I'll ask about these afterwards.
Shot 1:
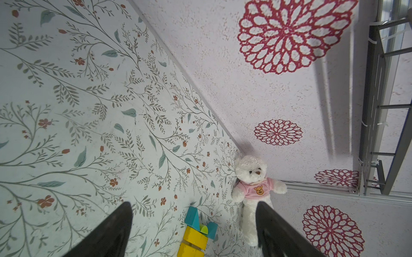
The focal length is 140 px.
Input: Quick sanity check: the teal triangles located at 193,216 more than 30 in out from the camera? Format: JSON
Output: {"result": false}
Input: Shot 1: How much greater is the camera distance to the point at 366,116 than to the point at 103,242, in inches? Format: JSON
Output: {"result_in": 12.3}
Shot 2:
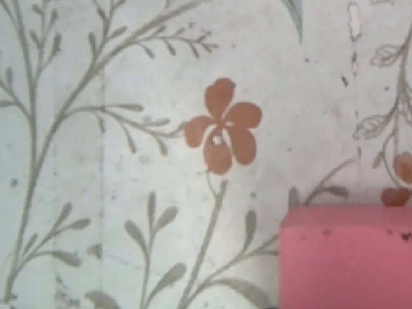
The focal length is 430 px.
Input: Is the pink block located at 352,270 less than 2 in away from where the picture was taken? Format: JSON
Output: {"result": false}
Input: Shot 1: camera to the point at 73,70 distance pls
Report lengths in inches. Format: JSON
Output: {"result_in": 9.9}
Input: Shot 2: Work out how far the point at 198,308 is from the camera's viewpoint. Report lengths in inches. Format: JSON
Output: {"result_in": 4.4}
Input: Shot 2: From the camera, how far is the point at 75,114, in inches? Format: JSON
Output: {"result_in": 4.7}
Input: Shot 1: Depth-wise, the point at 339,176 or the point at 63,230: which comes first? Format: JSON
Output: {"result": "point at 63,230"}
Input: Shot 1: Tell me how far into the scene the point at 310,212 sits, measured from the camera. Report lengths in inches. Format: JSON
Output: {"result_in": 29.8}
